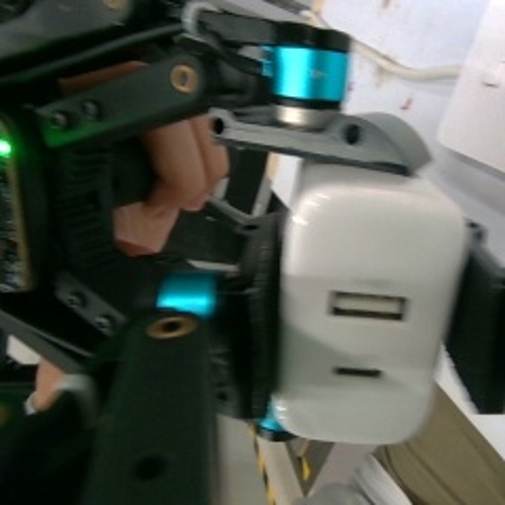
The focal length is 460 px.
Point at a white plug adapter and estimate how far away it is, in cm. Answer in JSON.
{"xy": [375, 234], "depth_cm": 5.9}
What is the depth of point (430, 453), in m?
0.452
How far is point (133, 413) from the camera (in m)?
0.066
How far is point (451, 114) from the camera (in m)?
0.259
